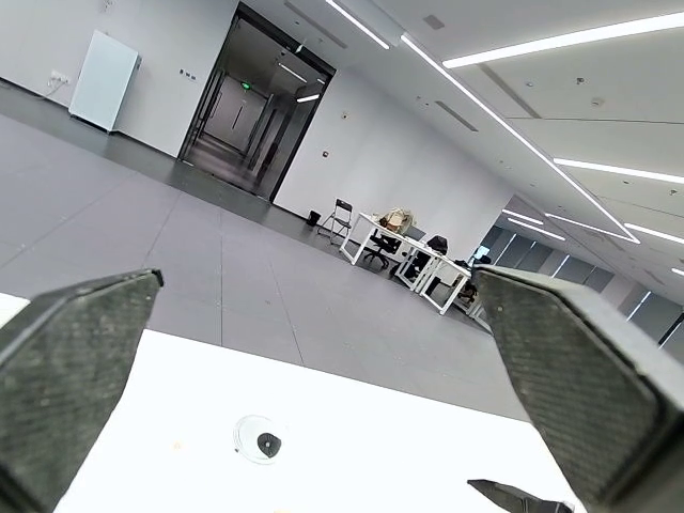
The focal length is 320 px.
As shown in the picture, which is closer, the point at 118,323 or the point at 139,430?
the point at 118,323

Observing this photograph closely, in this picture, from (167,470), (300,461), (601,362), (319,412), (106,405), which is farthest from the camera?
(319,412)

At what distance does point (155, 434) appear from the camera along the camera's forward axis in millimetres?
290

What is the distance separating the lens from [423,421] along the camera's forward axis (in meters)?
0.529

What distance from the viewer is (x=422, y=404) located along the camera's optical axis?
57.6 cm

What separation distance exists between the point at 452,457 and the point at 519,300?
51.8 cm

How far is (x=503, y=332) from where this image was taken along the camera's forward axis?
0.267 feet

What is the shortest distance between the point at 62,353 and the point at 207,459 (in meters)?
0.294

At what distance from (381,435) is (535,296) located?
0.441m

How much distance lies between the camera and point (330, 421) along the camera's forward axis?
417 millimetres

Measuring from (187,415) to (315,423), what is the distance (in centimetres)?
15.1

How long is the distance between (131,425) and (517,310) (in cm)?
33.4

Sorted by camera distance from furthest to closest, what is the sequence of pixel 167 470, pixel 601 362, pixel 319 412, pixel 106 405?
pixel 319 412, pixel 167 470, pixel 106 405, pixel 601 362

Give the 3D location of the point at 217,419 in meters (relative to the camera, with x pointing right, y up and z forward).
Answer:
(-0.120, -0.159, 0.335)

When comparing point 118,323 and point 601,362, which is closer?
point 601,362

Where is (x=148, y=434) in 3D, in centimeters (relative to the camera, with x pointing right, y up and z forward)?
(-16.4, -15.0, 28.7)

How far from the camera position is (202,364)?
39.1 centimetres

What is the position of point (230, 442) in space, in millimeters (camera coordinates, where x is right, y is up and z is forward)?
(-102, -175, 320)

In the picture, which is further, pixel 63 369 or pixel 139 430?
pixel 139 430

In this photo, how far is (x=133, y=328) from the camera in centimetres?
8.2

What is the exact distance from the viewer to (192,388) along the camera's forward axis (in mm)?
356

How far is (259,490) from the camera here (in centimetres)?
29.2

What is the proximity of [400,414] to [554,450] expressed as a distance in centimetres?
49.2
